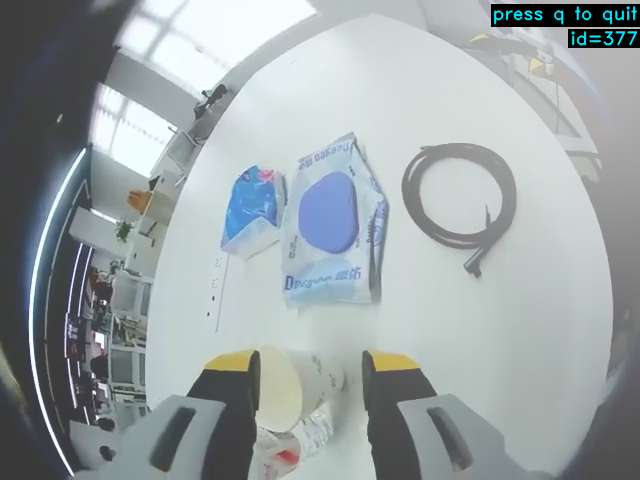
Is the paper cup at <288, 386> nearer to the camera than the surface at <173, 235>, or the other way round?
the paper cup at <288, 386>
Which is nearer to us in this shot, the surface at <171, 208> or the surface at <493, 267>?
the surface at <493, 267>
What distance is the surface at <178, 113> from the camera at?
194.3 centimetres
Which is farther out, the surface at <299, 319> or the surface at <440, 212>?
the surface at <299, 319>
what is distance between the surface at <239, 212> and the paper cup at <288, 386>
23.4 centimetres
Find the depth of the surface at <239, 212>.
28.2 centimetres
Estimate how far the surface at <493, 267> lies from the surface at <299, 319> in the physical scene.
21.9 centimetres
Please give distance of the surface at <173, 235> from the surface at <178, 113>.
259.1 centimetres
